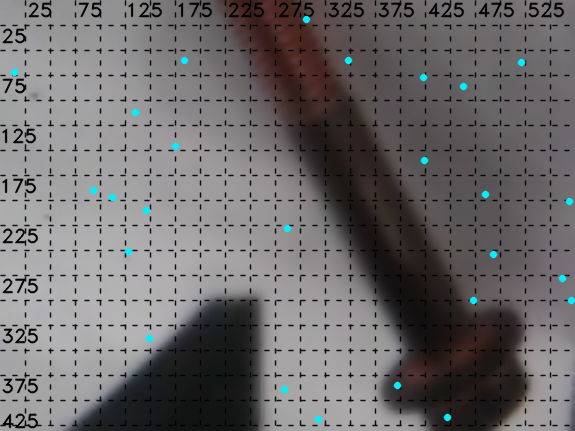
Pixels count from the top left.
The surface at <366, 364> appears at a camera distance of sixteen centimetres.
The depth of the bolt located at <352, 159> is thirteen centimetres.
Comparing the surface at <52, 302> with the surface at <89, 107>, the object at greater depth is the surface at <52, 302>.
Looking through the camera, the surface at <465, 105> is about thirteen centimetres away.
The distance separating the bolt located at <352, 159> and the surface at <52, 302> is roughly seven centimetres.
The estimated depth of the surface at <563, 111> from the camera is thirteen centimetres.
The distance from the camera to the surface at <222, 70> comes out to fourteen centimetres.
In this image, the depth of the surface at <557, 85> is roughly thirteen centimetres.
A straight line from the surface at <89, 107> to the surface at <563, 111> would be seven centimetres long.
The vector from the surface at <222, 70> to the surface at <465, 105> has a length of four centimetres.
